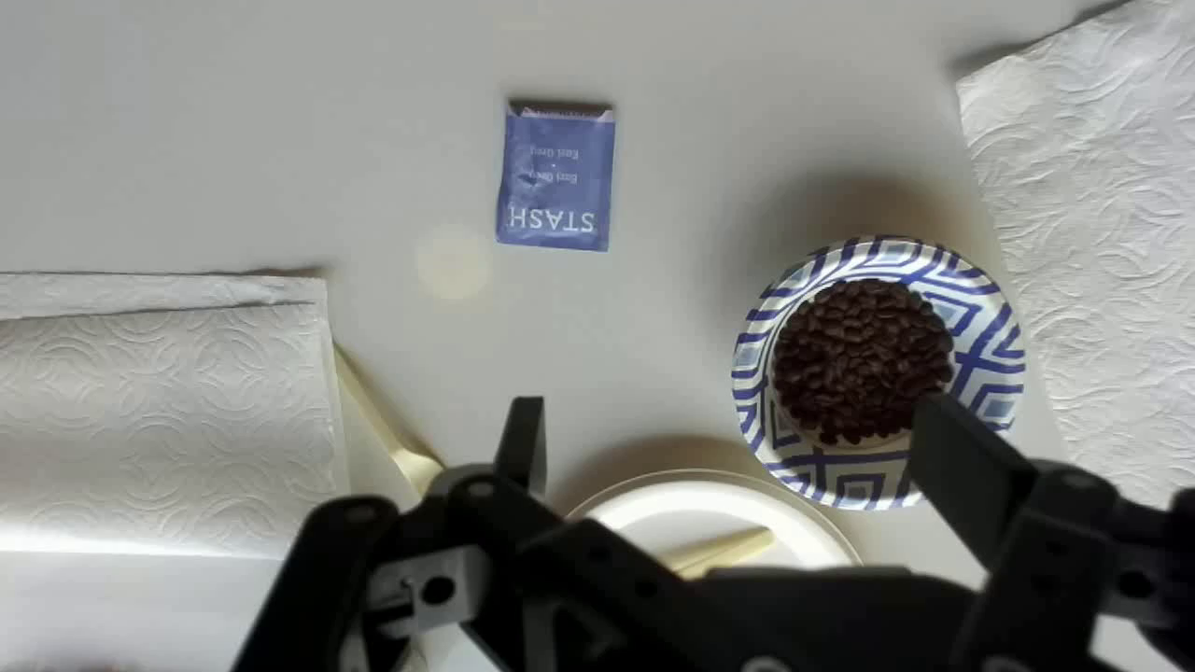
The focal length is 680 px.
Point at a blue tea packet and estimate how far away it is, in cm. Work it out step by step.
Location: (557, 161)
Edges: (551, 246), (559, 105)
Size in pixels = sqrt((559 - 551)^2 + (246 - 105)^2) = 141 px
Actual size ≈ 7.8 cm
Depth = focal length * actual size / size in pixels = 680 * 7.8 / 141 = 37.6 cm
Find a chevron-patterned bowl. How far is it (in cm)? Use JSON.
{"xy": [848, 477], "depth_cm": 39.3}
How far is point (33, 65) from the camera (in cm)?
40.5
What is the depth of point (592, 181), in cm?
38.5
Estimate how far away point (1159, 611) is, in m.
0.113
